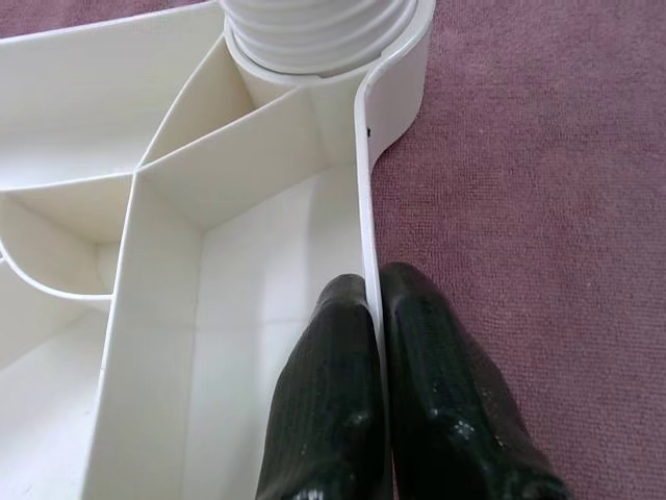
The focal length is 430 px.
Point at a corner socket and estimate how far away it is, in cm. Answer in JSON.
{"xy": [313, 42], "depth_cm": 11.6}
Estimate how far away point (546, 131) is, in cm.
14.7
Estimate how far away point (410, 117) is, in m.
0.145
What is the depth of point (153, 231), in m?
0.139
